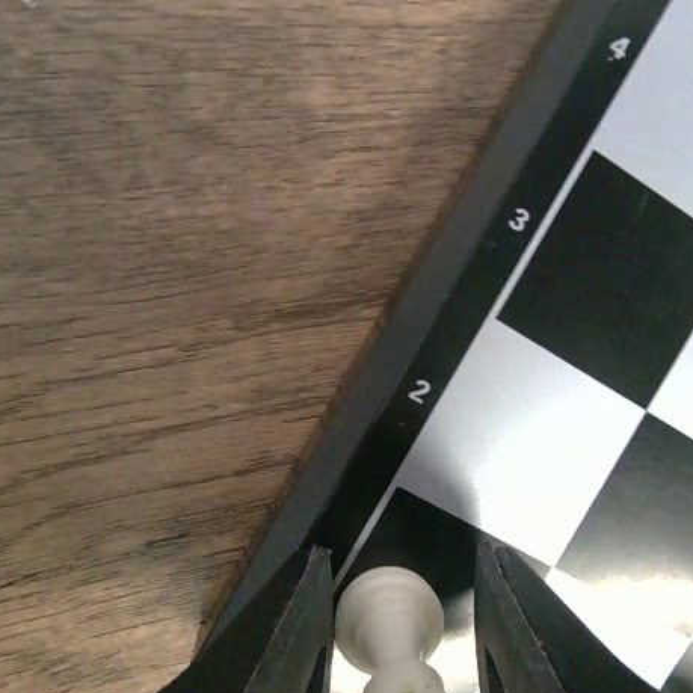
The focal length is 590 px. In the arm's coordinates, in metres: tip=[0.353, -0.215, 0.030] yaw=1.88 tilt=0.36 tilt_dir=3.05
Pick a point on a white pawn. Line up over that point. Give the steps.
White pawn: at (390, 622)
Going straight down, the gripper lands at: (405, 583)
Gap right in the picture ≈ -0.003 m
Gap up in the picture ≈ -0.004 m
Picture right, in the arm's axes = (cos(yaw), sin(yaw)) = (cos(1.88), sin(1.88)) = (-0.304, 0.953)
Picture up, in the arm's axes = (-sin(yaw), cos(yaw)) = (-0.953, -0.304)
Move = gap right * picture right + gap up * picture up = -0.003 * (-0.304, 0.953) + (-0.004) * (-0.953, -0.304) = (0.005, -0.002) m
New position = tip + move = (0.353, -0.215) + (0.005, -0.002) = (0.358, -0.217) m
Length of the move = sqrt(0.005^2 + (-0.002)^2) = 0.005 m
Lined up already (within 0.02 m)? 0.005 < 0.02, so yes
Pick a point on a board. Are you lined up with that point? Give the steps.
Board: at (634, 396)
Going straight down, the gripper lands at: (405, 583)
Gap right in the picture ≈ 0.040 m
Gap up in the picture ≈ 0.028 m
Picture right, in the arm's axes = (cos(yaw), sin(yaw)) = (cos(1.88), sin(1.88)) = (-0.304, 0.953)
Picture up, in the arm's axes = (-sin(yaw), cos(yaw)) = (-0.953, -0.304)
Move = gap right * picture right + gap up * picture up = 0.040 * (-0.304, 0.953) + 0.028 * (-0.953, -0.304) = (-0.039, 0.030) m
New position = tip + move = (0.353, -0.215) + (-0.039, 0.030) = (0.314, -0.185) m
Length of the move = sqrt((-0.039)^2 + 0.030^2) = 0.049 m
Lined up (within 0.02 m)? 0.049 >= 0.02, so no
